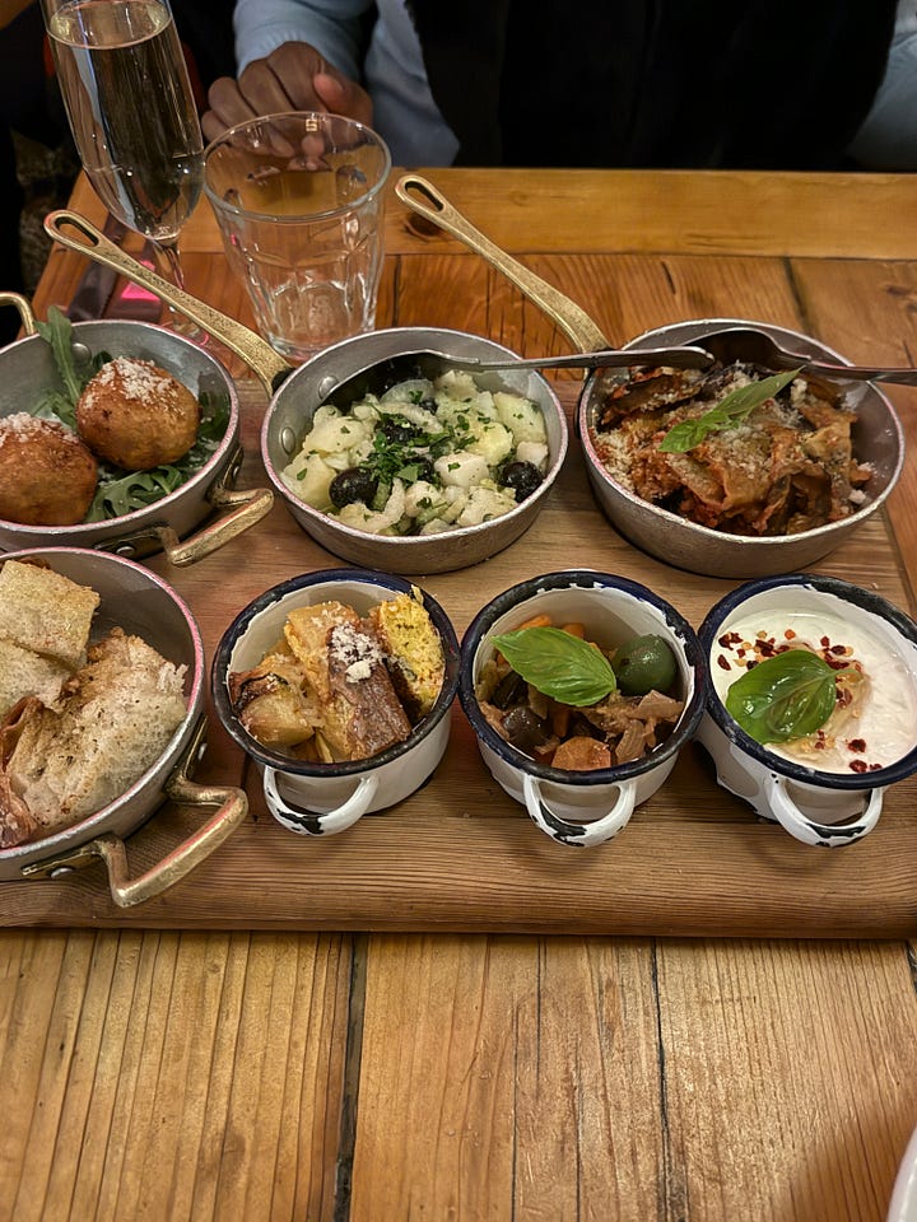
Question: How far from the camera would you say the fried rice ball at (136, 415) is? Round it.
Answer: 51 centimetres

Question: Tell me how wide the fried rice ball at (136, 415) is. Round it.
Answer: 5 centimetres

